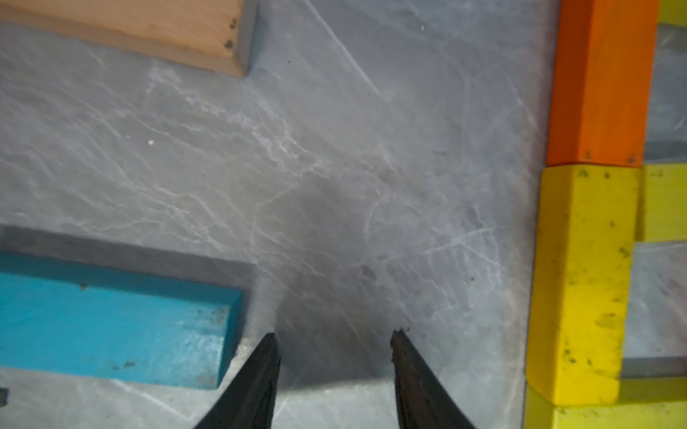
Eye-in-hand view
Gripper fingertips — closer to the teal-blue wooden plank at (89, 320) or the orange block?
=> the teal-blue wooden plank
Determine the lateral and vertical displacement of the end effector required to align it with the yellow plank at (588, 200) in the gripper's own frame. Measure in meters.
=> right 0.097 m / up 0.049 m
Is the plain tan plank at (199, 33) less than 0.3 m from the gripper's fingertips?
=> yes
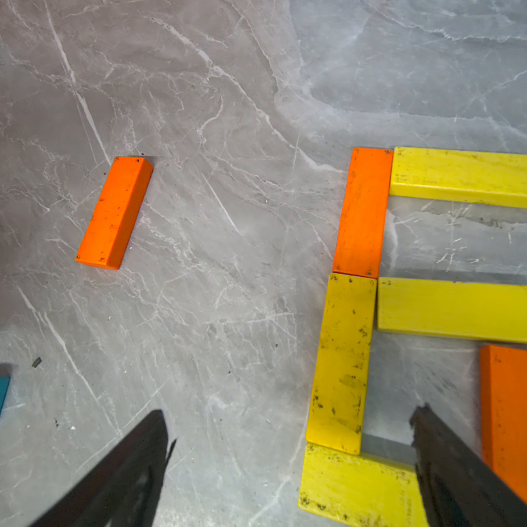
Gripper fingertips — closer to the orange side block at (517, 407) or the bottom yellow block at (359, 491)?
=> the bottom yellow block
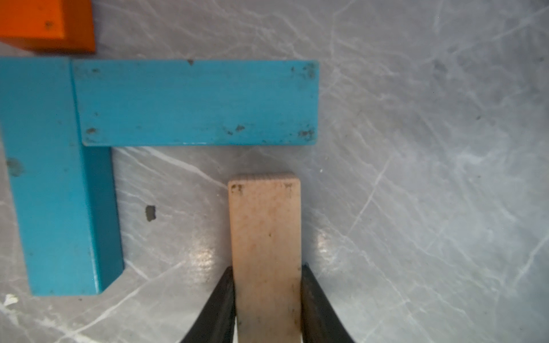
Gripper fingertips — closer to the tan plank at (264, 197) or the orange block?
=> the tan plank
